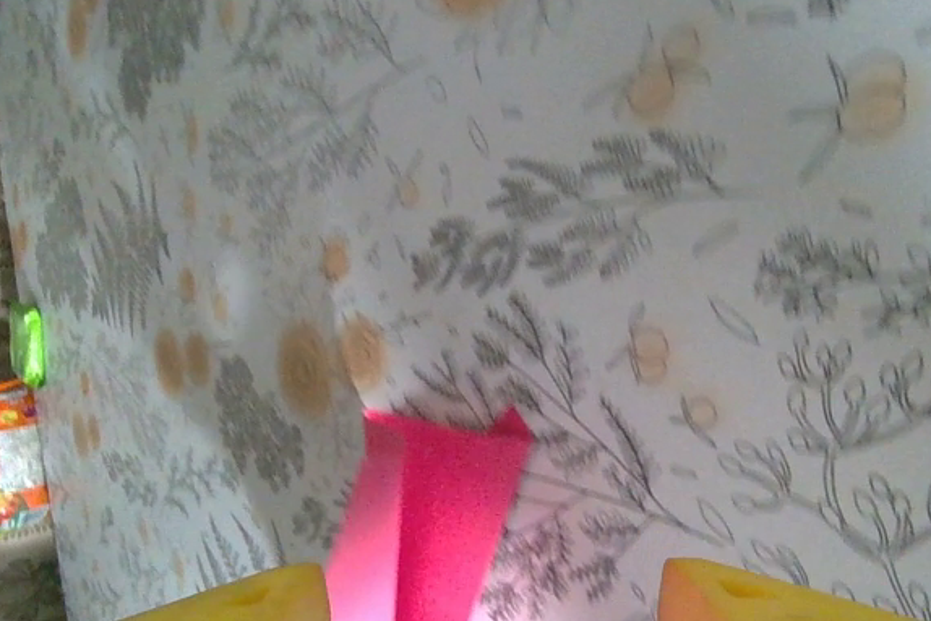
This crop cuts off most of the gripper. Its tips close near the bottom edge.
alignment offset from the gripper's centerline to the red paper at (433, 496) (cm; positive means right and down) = [-1.7, 5.7]
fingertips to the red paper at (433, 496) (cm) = 11.2
